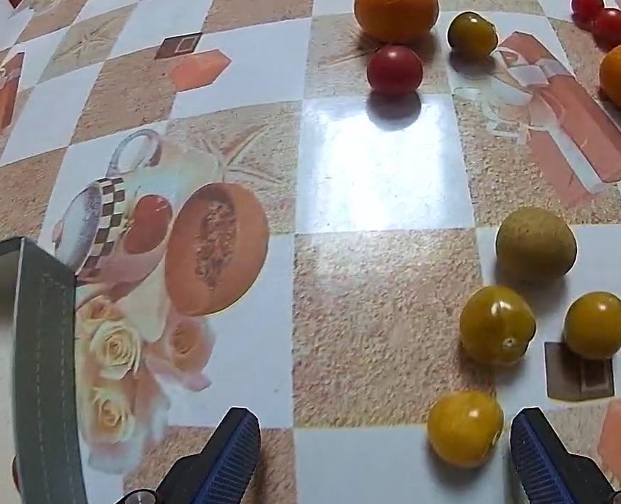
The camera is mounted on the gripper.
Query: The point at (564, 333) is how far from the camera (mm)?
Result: Estimated at 118 millimetres.
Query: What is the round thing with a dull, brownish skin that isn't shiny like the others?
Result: It looks like a longan, a small round fruit with a matte brown skin.
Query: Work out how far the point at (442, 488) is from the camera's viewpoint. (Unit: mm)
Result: The depth is 112 millimetres.
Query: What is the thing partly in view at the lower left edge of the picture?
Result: It looks like the corner of a grey box or tray with a pale inside.
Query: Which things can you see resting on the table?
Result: I can see several yellow and red cherry tomatoes, a round brown fruit like a longan, some orange fruit, and part of a grey container.
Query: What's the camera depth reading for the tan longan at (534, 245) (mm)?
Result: 118 millimetres from the camera.
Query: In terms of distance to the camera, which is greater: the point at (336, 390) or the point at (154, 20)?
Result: My answer is the point at (154, 20).
